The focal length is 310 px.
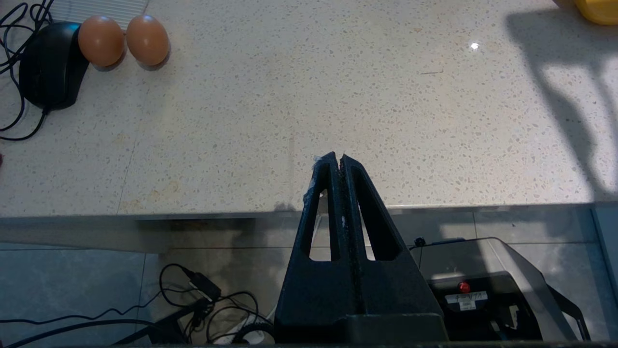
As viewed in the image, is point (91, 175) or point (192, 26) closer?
point (91, 175)

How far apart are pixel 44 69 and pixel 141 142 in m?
0.150

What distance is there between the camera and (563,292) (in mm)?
1058

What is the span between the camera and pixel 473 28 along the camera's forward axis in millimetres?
366

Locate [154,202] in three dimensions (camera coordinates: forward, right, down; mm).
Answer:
(337, -169, 28)

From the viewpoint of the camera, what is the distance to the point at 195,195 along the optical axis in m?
0.335

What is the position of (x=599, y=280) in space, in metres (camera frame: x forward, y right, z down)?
(1.059, 0.994, 0.355)

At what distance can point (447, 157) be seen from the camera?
32.4cm

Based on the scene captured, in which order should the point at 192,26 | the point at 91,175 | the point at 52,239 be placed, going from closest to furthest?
the point at 91,175
the point at 192,26
the point at 52,239

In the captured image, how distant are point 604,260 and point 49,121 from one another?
155.7 cm

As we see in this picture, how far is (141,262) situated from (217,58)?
107.4 cm

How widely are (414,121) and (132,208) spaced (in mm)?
321

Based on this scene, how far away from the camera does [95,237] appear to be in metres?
0.828

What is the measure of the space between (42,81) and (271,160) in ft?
0.963

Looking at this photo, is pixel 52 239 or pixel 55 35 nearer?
pixel 55 35

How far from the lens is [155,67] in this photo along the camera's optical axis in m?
0.385

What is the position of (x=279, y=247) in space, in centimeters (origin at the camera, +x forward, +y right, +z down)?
(117.0, -11.4, 26.6)

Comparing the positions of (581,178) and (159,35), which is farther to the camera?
(159,35)

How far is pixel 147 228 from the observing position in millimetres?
1054

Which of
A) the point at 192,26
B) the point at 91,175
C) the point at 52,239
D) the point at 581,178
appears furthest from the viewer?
the point at 52,239

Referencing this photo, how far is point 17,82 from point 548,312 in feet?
3.906

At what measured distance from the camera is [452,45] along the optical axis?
0.361 m

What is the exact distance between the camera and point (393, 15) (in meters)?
0.378
